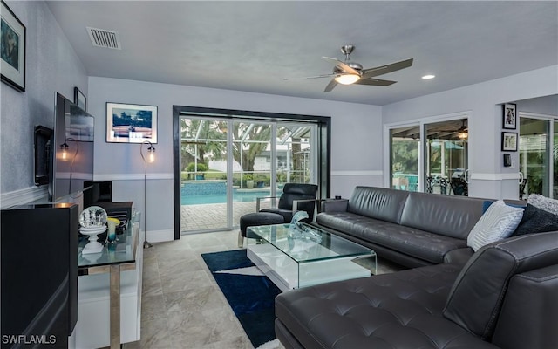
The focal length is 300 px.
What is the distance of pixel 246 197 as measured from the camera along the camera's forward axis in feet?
18.1

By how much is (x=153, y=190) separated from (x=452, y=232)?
405 cm

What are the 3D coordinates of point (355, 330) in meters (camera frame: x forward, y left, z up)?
(1.31, -0.33, -0.68)

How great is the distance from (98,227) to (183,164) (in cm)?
308

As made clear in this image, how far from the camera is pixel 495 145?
4.45 metres

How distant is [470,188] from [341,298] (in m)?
4.28

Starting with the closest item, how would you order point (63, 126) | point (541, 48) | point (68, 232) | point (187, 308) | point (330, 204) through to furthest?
point (68, 232)
point (63, 126)
point (187, 308)
point (541, 48)
point (330, 204)

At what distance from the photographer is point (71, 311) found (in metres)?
1.35

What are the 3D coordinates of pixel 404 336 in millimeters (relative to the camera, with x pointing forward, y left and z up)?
(1245, -520, -672)

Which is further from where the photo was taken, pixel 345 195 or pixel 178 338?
pixel 345 195

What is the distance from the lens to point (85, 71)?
13.0ft

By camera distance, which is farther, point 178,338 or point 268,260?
point 268,260

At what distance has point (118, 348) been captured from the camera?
1.75 metres

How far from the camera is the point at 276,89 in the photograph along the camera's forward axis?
16.4 ft

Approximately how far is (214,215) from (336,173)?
2541 mm

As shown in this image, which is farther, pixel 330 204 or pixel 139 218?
pixel 330 204

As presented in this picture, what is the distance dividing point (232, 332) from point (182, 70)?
3.25m

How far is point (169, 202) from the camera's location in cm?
475

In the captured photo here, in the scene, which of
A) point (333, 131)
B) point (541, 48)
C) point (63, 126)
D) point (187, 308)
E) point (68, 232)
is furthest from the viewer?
point (333, 131)

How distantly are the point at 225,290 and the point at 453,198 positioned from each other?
2609 millimetres

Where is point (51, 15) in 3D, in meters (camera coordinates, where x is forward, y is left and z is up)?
(2.47, 1.88, 1.31)

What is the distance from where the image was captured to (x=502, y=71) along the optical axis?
404 cm

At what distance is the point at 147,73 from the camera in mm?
4137
